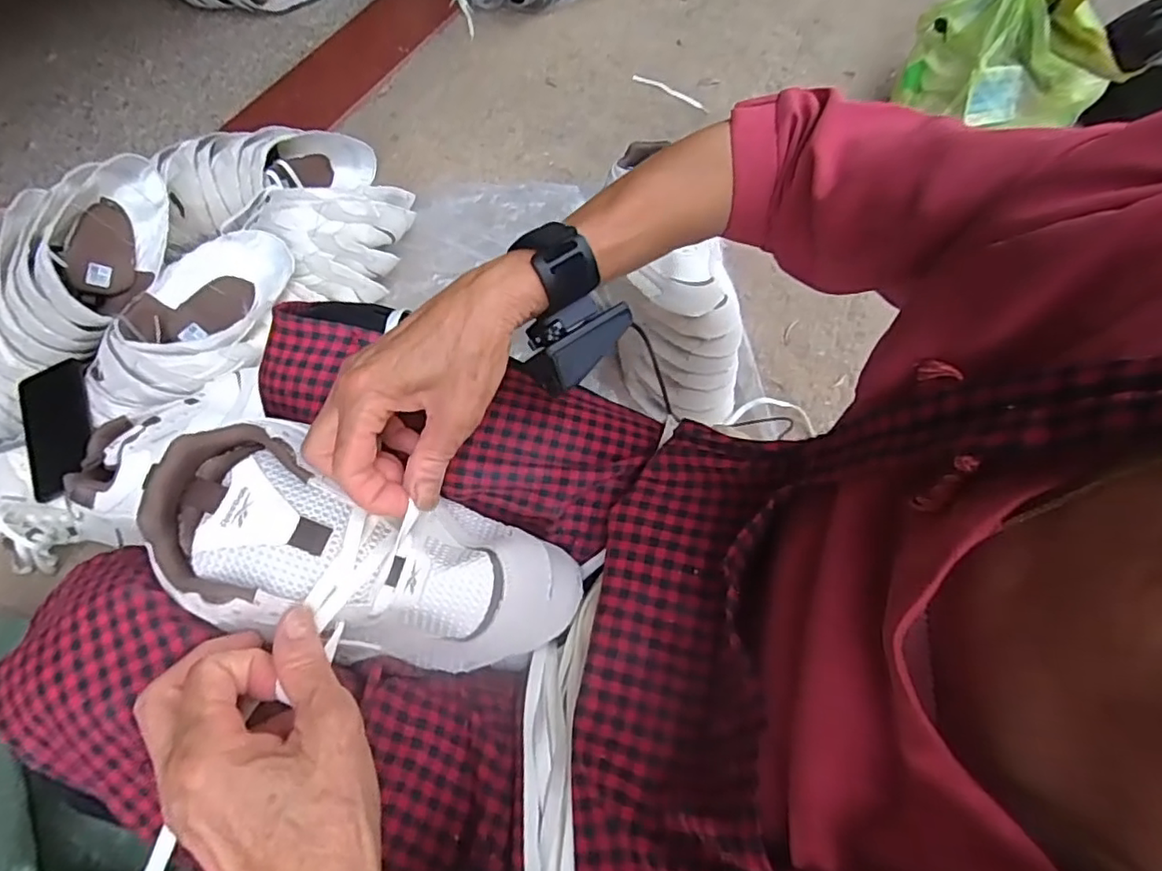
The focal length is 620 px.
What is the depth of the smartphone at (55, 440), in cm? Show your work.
Edge pixels: (49, 367), (62, 494)
Actual span across the line of sight ≈ 14.9 cm
Span in the image = sqrt((62 - 49)^2 + (494 - 367)^2) = 128 px
Depth = focal length * actual span / span in the image = 620 * 14.9 / 128 = 72.2 cm
